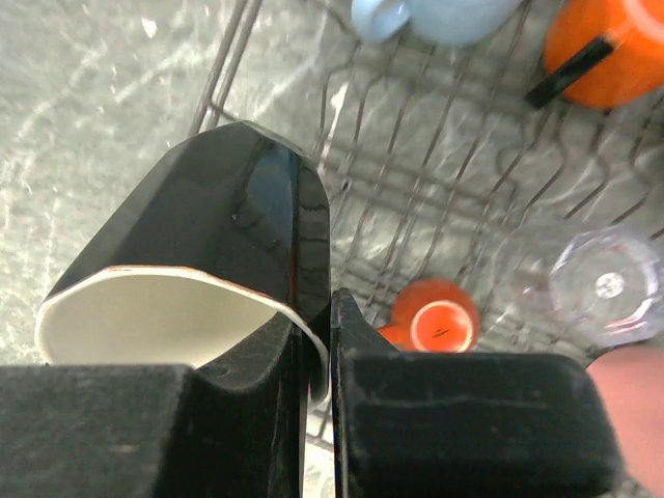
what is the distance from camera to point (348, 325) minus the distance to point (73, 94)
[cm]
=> About -25.7 cm.
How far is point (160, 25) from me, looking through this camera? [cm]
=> About 34.7 cm.
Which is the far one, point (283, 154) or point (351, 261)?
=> Point (351, 261).
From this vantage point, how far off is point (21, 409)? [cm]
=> About 3.1 cm.
